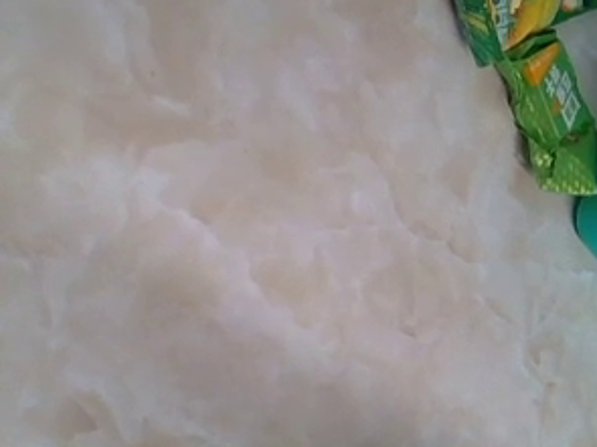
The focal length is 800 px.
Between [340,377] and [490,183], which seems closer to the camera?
[340,377]

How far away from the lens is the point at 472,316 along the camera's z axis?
361mm

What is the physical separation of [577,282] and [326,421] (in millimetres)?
173

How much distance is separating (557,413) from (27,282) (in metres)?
0.273

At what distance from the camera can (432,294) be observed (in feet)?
1.136

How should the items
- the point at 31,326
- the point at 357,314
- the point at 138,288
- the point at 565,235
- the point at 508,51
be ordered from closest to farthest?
the point at 31,326 < the point at 138,288 < the point at 357,314 < the point at 508,51 < the point at 565,235

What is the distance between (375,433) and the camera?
12.75 inches

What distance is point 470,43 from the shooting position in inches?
13.78

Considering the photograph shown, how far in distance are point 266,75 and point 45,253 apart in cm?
10.6

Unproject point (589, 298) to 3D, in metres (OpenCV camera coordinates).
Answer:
(0.153, 0.039, 0.415)

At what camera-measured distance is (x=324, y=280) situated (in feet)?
1.021

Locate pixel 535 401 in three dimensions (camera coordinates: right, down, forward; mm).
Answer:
(115, 87, 385)

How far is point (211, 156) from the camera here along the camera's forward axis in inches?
11.16

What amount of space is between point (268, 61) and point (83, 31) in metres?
0.071

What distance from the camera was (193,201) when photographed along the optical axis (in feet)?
0.913

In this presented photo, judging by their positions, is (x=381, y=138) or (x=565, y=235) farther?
(x=565, y=235)

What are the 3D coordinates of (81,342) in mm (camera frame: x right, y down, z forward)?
(-69, 38, 252)

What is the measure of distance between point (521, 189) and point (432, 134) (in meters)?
0.064

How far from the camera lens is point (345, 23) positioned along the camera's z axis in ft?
1.055

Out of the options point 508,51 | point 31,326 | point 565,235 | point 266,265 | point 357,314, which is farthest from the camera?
point 565,235

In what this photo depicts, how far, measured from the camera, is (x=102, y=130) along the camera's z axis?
0.259 metres

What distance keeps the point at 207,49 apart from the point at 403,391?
0.161m

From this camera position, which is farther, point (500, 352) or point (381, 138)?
point (500, 352)
